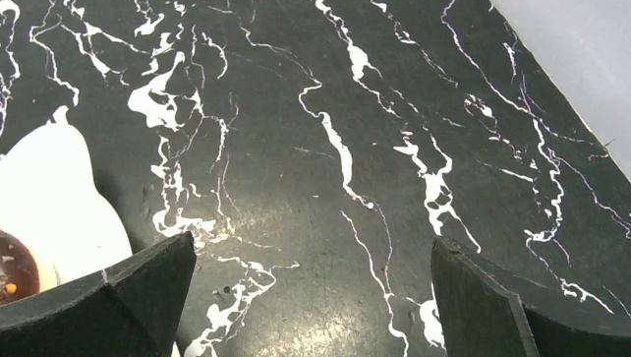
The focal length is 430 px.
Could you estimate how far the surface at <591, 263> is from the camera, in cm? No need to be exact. 21 centimeters
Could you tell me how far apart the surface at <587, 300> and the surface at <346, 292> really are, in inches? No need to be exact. 5 inches
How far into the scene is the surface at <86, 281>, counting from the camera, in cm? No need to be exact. 10 centimeters
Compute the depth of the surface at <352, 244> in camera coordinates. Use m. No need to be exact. 0.21 meters
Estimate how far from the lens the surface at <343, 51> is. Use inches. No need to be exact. 11 inches
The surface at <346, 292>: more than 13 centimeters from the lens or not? Yep
